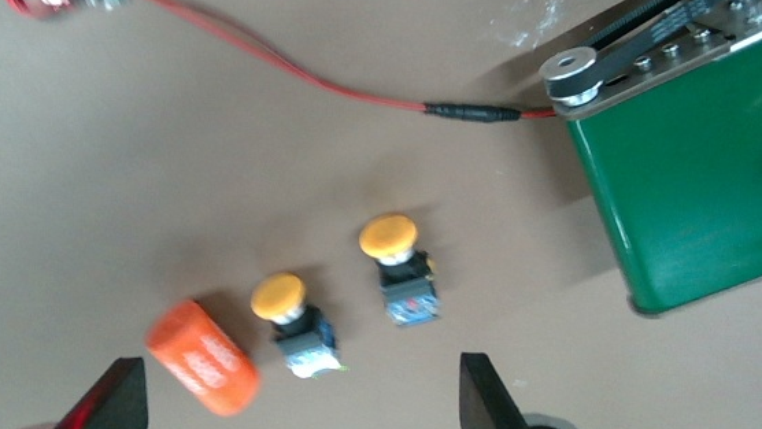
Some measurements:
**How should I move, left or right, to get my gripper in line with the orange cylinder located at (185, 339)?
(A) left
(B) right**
A

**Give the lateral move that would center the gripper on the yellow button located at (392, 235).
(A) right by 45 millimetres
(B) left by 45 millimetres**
A

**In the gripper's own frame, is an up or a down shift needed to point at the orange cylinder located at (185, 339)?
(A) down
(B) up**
A

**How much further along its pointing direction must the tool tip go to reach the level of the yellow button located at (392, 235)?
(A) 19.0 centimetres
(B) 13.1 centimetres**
A

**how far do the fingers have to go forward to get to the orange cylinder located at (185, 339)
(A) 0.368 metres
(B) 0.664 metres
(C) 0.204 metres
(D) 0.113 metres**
C

